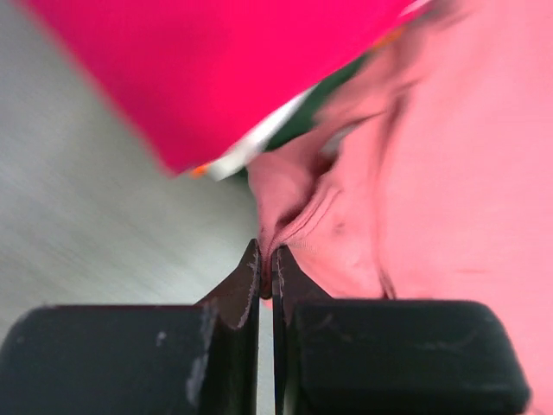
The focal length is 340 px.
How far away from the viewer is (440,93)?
0.24 meters

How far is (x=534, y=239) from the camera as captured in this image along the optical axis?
0.30 meters

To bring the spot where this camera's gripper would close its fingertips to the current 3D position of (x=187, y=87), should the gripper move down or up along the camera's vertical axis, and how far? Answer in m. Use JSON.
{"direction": "up", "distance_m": 0.071}

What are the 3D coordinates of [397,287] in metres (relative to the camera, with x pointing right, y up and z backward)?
(0.092, -0.060, -0.260)

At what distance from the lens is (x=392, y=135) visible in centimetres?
23.2

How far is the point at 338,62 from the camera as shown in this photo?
166mm

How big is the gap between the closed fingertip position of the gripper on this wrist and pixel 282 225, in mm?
17

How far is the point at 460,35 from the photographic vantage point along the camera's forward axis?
0.24 metres

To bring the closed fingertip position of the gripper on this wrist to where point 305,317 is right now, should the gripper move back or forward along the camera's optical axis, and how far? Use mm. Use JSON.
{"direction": "back", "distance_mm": 112}

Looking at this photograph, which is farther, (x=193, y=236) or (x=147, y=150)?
(x=193, y=236)

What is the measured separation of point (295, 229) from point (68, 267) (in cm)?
17.0

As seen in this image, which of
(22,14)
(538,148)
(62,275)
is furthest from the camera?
(538,148)

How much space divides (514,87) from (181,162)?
0.850 ft

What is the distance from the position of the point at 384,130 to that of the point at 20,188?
24.0 centimetres

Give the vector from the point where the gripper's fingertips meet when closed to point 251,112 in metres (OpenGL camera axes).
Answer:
(-0.008, 0.063, -0.008)

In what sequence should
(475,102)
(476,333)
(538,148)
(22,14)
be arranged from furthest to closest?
(538,148) → (475,102) → (22,14) → (476,333)

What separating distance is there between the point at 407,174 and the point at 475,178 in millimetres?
68

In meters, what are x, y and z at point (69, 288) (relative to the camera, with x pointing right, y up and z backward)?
(-0.145, -0.055, -0.234)

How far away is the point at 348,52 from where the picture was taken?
0.17 meters

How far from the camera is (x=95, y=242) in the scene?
0.771ft

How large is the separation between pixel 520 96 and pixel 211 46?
25.1cm

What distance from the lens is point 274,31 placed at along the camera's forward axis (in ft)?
0.49

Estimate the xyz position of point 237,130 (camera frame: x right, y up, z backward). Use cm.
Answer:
(-1.9, 3.7, -15.9)

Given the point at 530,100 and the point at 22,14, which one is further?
the point at 530,100

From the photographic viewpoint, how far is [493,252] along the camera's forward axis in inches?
11.52

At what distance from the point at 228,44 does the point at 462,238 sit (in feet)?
0.78

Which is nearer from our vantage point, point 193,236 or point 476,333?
point 476,333
